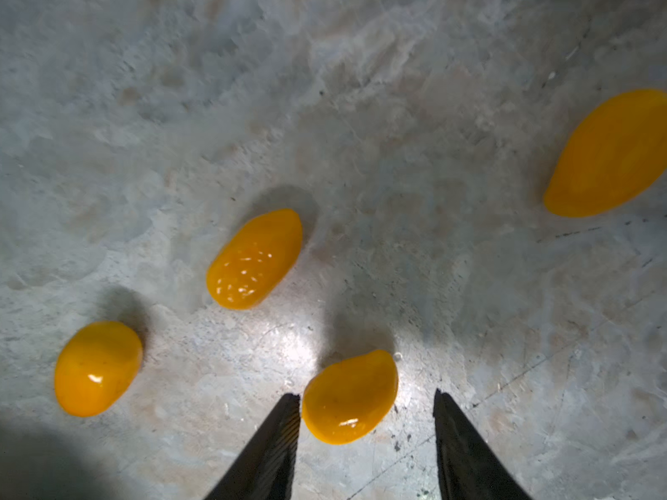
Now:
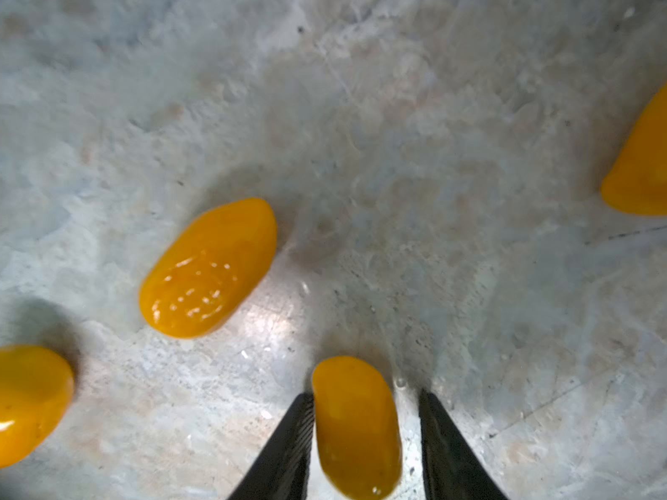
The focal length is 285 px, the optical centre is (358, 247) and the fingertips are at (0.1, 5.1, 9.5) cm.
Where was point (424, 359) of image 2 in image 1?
[416, 336]
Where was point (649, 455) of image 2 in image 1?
[613, 425]
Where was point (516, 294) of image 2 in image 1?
[487, 282]
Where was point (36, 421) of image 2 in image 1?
[118, 379]
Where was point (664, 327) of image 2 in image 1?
[609, 310]
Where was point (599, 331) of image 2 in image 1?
[556, 313]
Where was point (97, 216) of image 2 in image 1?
[171, 224]
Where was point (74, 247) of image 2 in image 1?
[153, 247]
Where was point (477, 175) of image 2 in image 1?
[450, 190]
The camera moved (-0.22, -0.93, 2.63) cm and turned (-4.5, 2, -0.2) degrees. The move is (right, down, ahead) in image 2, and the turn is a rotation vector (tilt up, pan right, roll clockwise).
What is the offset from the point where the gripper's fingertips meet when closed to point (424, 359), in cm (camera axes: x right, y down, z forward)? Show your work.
Match in image 1: (416, 336)
Lens distortion: small
With the camera's turn undone = (416, 336) rotated by (4.5, -2, 0.2) degrees = (404, 312)
Disparity in y = 312 − 359 = -47 px
Pixels from centre = 312 − 247 = 65 px
Depth = (focal length × move down − pixels from centre × move ahead) / disparity = (285 × (-0.93) − 65 × 2.63) / (-47) = (-265.05 − 170.95) / (-47) = -436 / (-47) = 9.3 cm
Right of the camera ≈ 2.1 cm
Down from the camera ≈ 3.4 cm
From the fingertips = (right, down, depth) − fingertips = (2.1, 3.4, 9.3) − (0.1, 5.1, 9.5) = (2.0, -1.7, -0.2) cm
Between the fingers? maybe
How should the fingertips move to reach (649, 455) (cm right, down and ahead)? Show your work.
Match in image 1: (613, 425)
Lens distortion: small
With the camera's turn undone = (613, 425) rotated by (4.5, -2, 0.2) degrees = (585, 392)
Disparity in x = 585 − 649 = -64 px
Pixels from centre = 585 − 358 = 227 px
Depth = (focal length × move right − pixels from centre × move ahead) / disparity = (285 × (-0.22) − 227 × 2.63) / (-64) = (-62.7 − 597.01) / (-64) = -659.71 / (-64) = 10.3 cm
Right of the camera ≈ 10.6 cm
Down from the camera ≈ 7.1 cm
From the fingertips = (right, down, depth) − fingertips = (10.6, 7.1, 10.3) − (0.1, 5.1, 9.5) = (10.5, 2.0, 0.8) cm
Between the fingers? no
